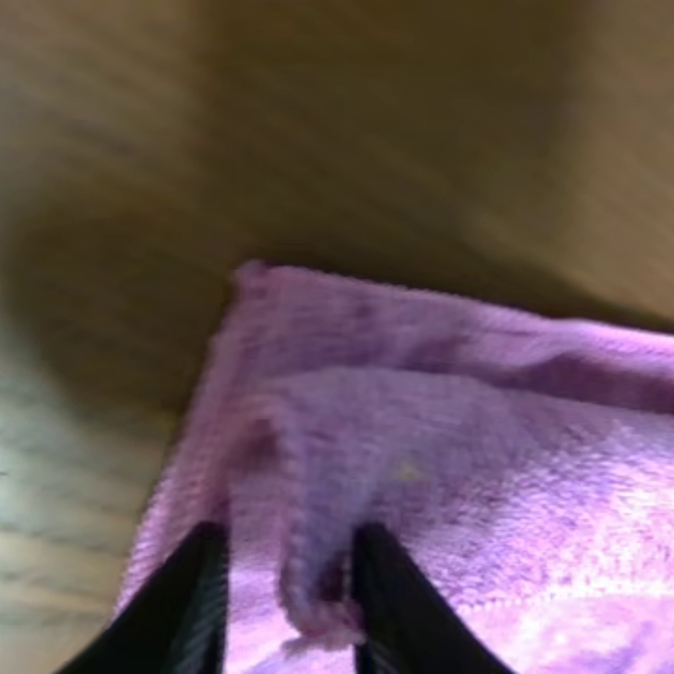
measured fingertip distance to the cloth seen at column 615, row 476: 8 centimeters
